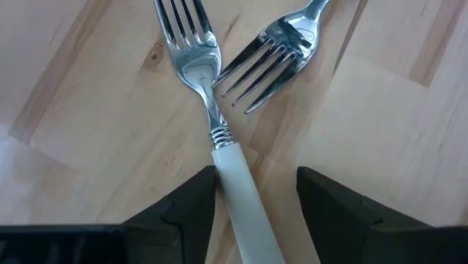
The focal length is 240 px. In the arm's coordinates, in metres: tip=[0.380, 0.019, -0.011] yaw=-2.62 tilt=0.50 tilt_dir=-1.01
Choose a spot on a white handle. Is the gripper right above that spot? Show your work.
White handle: pixel (259, 248)
Going straight down, the gripper lands at: (257, 175)
Gap right in the picture ~ -0.001 m
Gap up in the picture ~ -0.028 m
Picture right, in the arm's axes = (cos(yaw), sin(yaw)) = (cos(-2.62), sin(-2.62)) = (-0.867, -0.498)
Picture up, in the arm's axes = (-sin(yaw), cos(yaw)) = (0.498, -0.867)
Move = gap right * picture right + gap up * picture up = -0.001 * (-0.867, -0.498) + (-0.028) * (0.498, -0.867) = (-0.013, 0.025) m
Goal = tip + move = (0.380, 0.019) + (-0.013, 0.025) = (0.367, 0.044) m
Distance to move = sqrt((-0.013)**2 + 0.025**2) = 0.028 m
Lined up (within 0.02 m)? 0.028 >= 0.02, so no
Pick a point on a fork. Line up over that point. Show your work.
Fork: pixel (289, 35)
Going straight down, the gripper lands at: (257, 175)
Gap right in the picture ~ 0.016 m
Gap up in the picture ~ 0.066 m
Picture right, in the arm's axes = (cos(yaw), sin(yaw)) = (cos(-2.62), sin(-2.62)) = (-0.867, -0.498)
Picture up, in the arm's axes = (-sin(yaw), cos(yaw)) = (0.498, -0.867)
Move = gap right * picture right + gap up * picture up = 0.016 * (-0.867, -0.498) + 0.066 * (0.498, -0.867) = (0.019, -0.065) m
Goal = tip + move = (0.380, 0.019) + (0.019, -0.065) = (0.399, -0.046) m
Distance to move = sqrt(0.019**2 + (-0.065)**2) = 0.068 m
Lined up to begin with (within 0.02 m)? 0.068 >= 0.02, so no
